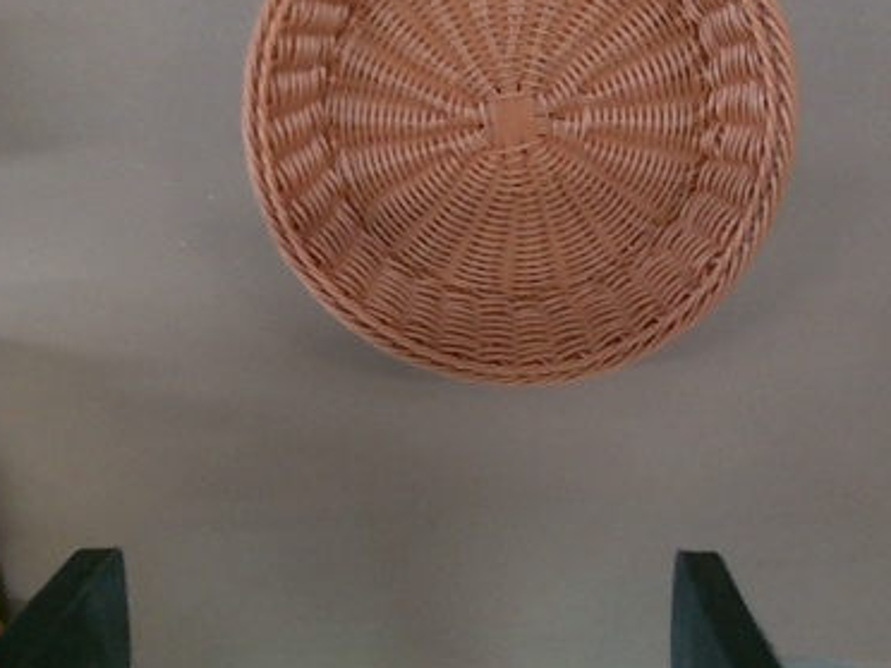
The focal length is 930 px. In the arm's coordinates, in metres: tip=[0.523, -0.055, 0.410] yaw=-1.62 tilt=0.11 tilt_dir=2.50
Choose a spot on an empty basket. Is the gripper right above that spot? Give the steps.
Empty basket: at (518, 106)
Spot straight below the gripper: (491, 187)
Gap right in the image ≈ 0.016 m
Gap up in the image ≈ 0.047 m
Image right, in the arm's axes = (cos(yaw), sin(yaw)) = (cos(-1.62), sin(-1.62)) = (-0.049, -0.999)
Image up, in the arm's axes = (-sin(yaw), cos(yaw)) = (0.999, -0.049)
Move = gap right × image right + gap up × image up = 0.016 × (-0.049, -0.999) + 0.047 × (0.999, -0.049) = (0.046, -0.018) m
Goal = tip + move = (0.523, -0.055) + (0.046, -0.018) = (0.569, -0.073) m
Length of the move = √(0.046² + (-0.018)²) = 0.049 m
Lined up (within 0.02 m)? 0.049 ≥ 0.02, so no
